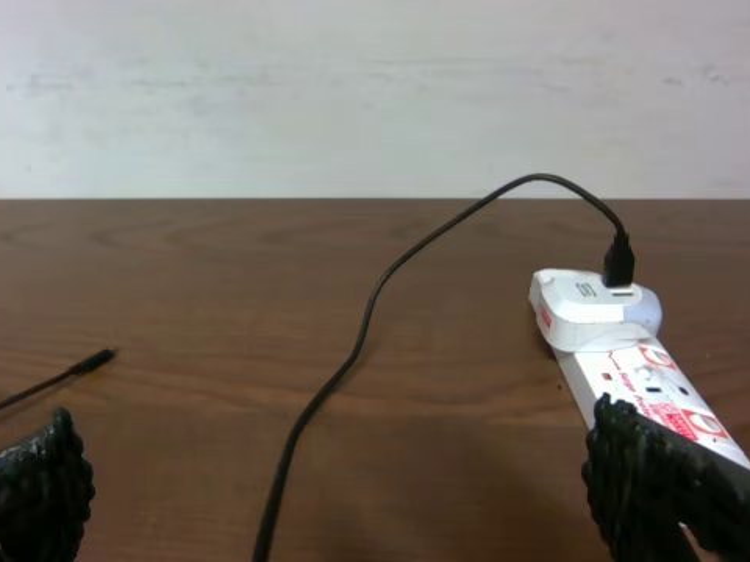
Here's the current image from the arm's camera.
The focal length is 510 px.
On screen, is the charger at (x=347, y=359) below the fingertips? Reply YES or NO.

NO.

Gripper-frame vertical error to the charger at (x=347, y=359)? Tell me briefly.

Go 13.4 cm down.

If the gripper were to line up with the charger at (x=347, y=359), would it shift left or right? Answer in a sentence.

Relative to the end effector, the charger at (x=347, y=359) falls on the right.

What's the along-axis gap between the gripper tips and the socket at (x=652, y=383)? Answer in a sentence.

Along where the gripper points, the separation between its tips and the socket at (x=652, y=383) is 17.4 cm.

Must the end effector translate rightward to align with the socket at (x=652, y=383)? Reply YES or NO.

YES

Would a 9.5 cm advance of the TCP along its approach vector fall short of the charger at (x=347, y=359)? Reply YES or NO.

YES

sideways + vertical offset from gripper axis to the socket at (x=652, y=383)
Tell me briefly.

It's 19.1 cm right and 10.8 cm down.

